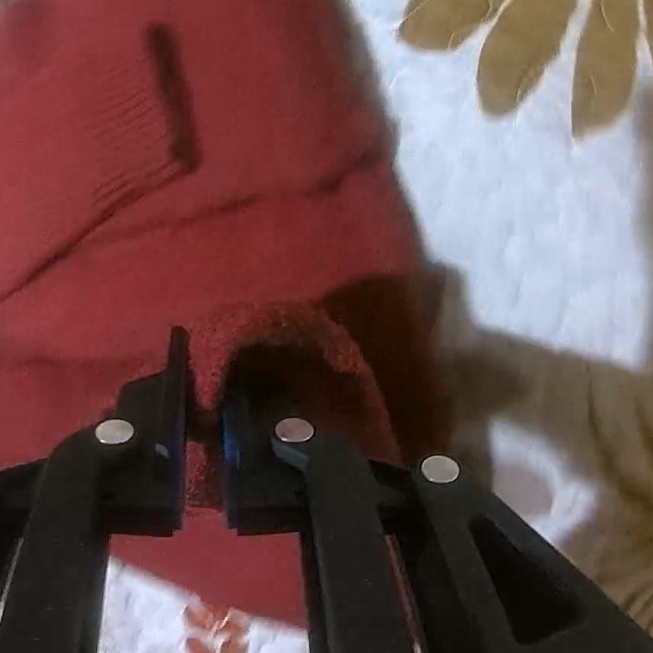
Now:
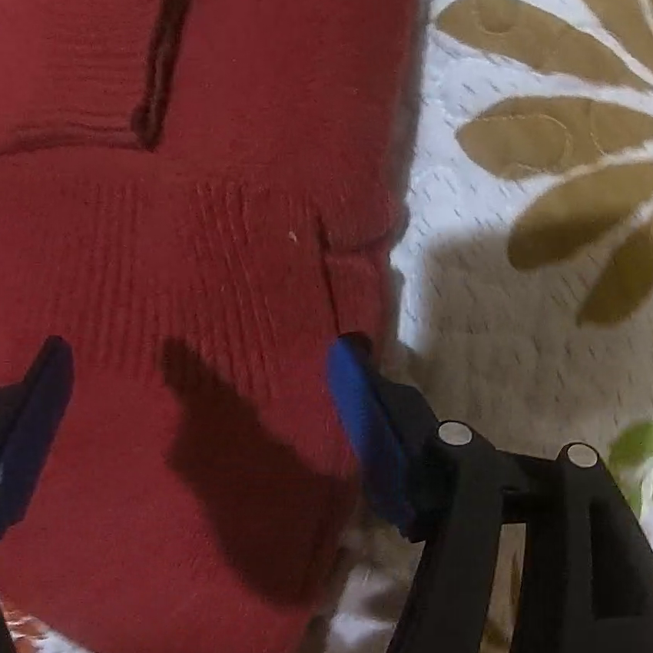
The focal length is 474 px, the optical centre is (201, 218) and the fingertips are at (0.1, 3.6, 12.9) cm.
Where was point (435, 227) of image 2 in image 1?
[421, 119]
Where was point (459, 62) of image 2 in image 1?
out of view
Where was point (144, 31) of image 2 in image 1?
[152, 85]
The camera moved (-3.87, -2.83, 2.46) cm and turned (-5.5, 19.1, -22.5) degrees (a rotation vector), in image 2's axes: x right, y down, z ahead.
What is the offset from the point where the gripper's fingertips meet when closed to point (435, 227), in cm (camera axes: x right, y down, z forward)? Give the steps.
Match in image 1: (421, 119)
Lens distortion: large, but it has little effect on this depth
With the camera's turn undone = (421, 119) rotated by (5.5, -19.1, 22.5) degrees = (282, 139)
Parallax in x = 282 - 435 = -153 px
Pixels from centre = 282 - 201 = 81 px
Depth = (focal length × move right - pixels from centre × move ahead) / parallax = (474 × (-3.87) - 81 × 2.46) / (-153) = (-1834.38 - 199.26) / (-153) = -2033.64 / (-153) = 13.3 cm
Right of the camera ≈ 7.2 cm
Down from the camera ≈ 0.3 cm
Offset = (right, down, depth) - fingertips = (7.2, 0.3, 13.3) - (0.1, 3.6, 12.9) = (7.1, -3.3, 0.4) cm
Between the fingers? no
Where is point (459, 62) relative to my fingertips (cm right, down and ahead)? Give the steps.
Match in image 1: out of view, so can't triangulate
Depth by eye ≈ 12.5 cm
Right of the camera ≈ 8.0 cm
Down from the camera ≈ -4.8 cm
Offset = (right, down, depth) - fingertips = (8.0, -4.8, 12.5) - (0.1, 3.6, 12.9) = (7.9, -8.4, -0.4) cm
Between the fingers? no
